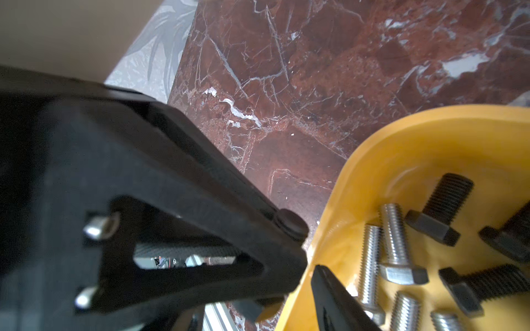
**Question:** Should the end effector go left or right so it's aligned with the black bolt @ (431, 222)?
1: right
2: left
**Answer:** 1

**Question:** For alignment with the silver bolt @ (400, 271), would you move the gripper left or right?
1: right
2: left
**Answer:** 1

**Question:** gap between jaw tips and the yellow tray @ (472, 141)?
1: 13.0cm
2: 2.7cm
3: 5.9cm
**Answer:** 1

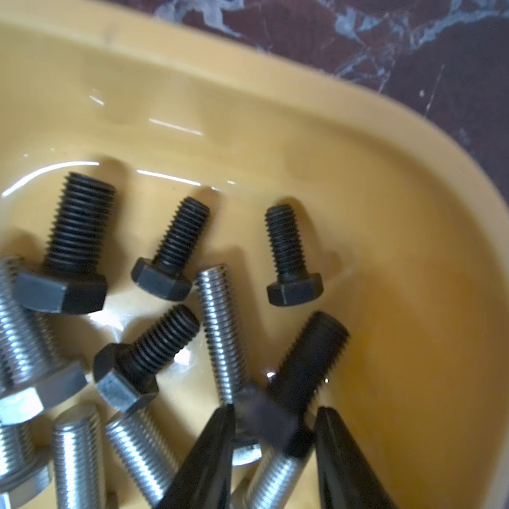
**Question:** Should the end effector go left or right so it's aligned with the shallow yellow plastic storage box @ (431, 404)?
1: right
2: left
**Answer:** 1

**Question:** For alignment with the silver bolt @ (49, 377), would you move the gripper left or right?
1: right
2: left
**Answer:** 2

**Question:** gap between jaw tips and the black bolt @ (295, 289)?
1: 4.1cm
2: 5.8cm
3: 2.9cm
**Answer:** 1

